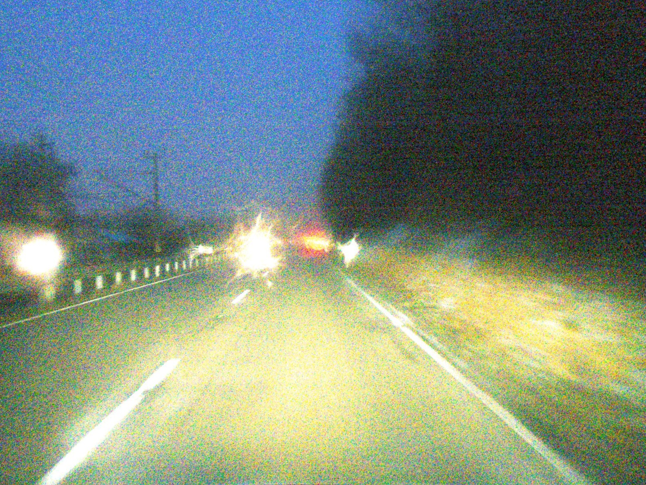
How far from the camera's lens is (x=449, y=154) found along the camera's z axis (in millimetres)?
27296

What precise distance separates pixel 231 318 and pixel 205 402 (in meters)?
6.25

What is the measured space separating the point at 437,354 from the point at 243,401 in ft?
11.4

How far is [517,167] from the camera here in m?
16.8

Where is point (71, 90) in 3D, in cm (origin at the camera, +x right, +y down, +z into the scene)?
(-611, -352, 1567)

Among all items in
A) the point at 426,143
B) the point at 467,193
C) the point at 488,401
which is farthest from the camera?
the point at 426,143

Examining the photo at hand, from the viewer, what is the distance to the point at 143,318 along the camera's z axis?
12.5 metres

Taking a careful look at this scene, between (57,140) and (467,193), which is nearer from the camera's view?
(57,140)

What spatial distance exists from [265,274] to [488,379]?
21.3 m

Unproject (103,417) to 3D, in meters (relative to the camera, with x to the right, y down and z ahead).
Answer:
(-1.92, 1.46, 5.69)

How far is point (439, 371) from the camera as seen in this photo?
26.1 ft

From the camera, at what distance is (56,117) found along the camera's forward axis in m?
15.7

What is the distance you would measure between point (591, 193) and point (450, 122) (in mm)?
13909

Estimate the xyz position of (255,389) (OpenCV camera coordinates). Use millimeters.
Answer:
(-707, 1461, 6807)

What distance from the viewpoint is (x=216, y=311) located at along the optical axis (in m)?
14.1

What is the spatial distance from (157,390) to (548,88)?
37.5 feet

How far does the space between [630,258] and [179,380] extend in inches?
234

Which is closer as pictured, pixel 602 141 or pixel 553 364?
pixel 553 364

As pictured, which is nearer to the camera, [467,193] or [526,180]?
[526,180]

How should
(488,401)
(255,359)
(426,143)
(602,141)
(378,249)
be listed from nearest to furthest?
1. (488,401)
2. (255,359)
3. (602,141)
4. (426,143)
5. (378,249)

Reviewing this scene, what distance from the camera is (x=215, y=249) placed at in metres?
40.0

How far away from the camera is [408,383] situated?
7161 mm

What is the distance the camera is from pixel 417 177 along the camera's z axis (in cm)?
3657
